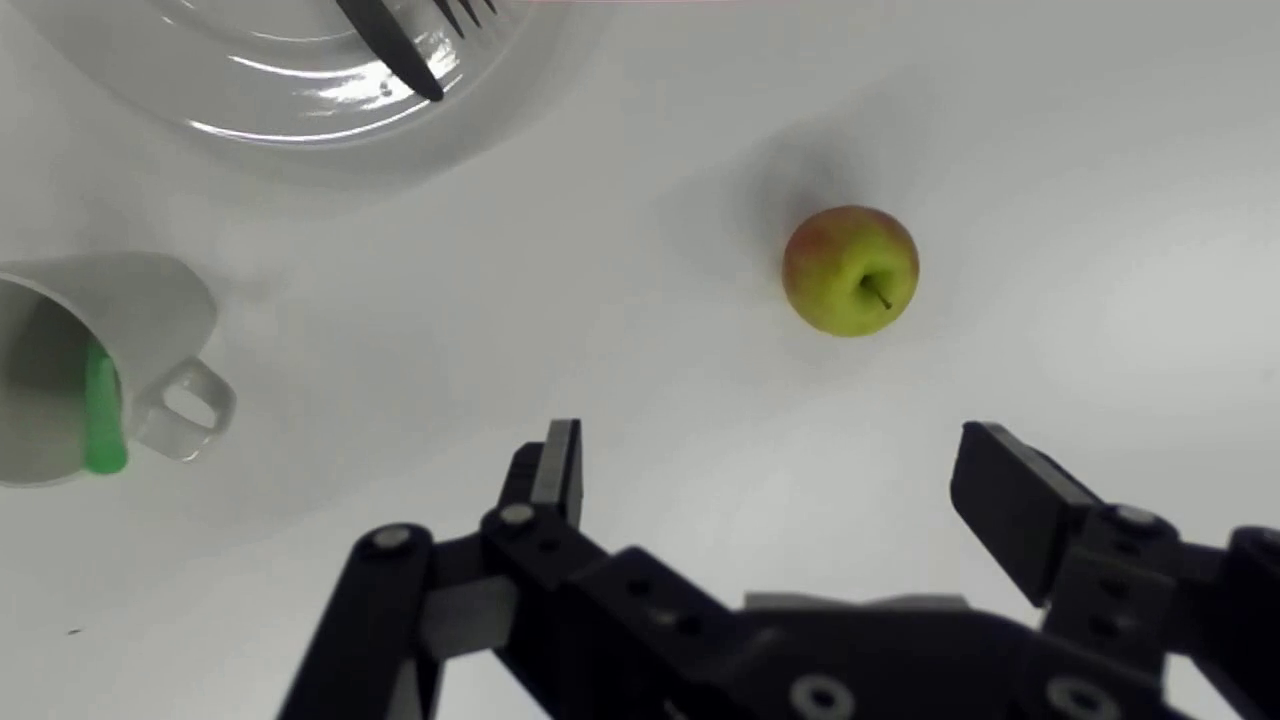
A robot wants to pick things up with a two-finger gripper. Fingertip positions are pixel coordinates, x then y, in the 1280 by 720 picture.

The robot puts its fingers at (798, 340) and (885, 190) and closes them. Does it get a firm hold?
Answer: Yes

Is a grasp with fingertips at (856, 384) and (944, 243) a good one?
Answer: No

